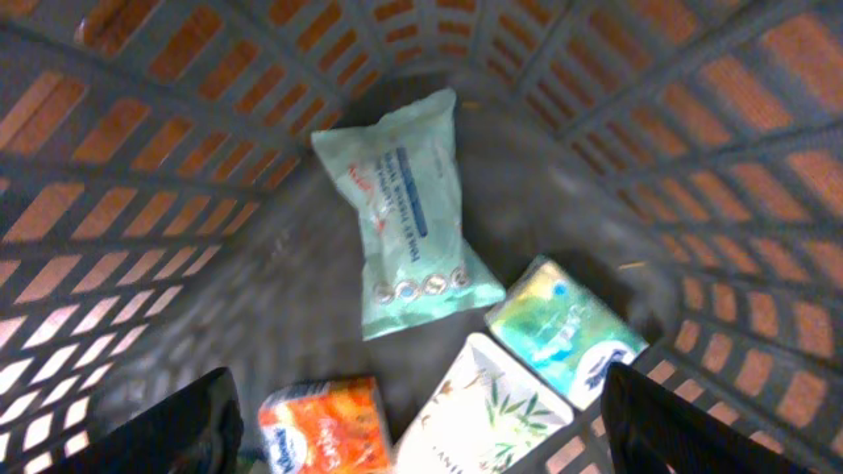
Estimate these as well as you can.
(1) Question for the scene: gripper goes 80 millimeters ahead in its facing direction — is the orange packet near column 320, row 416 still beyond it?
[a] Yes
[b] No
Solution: [a] Yes
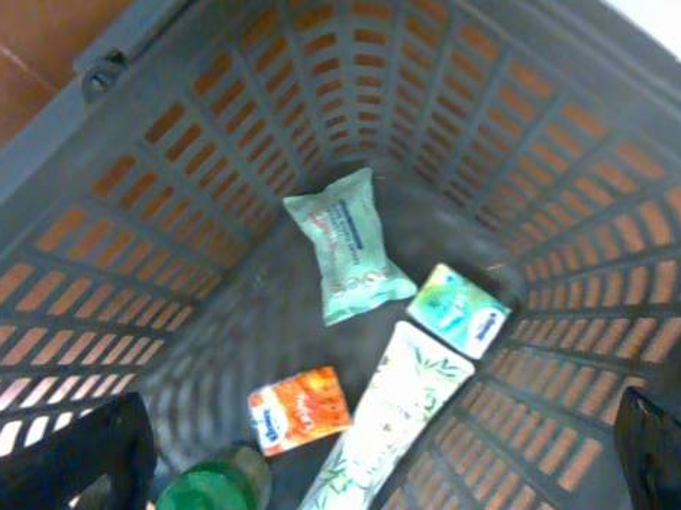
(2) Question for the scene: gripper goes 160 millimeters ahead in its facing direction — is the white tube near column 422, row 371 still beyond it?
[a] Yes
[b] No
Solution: [a] Yes
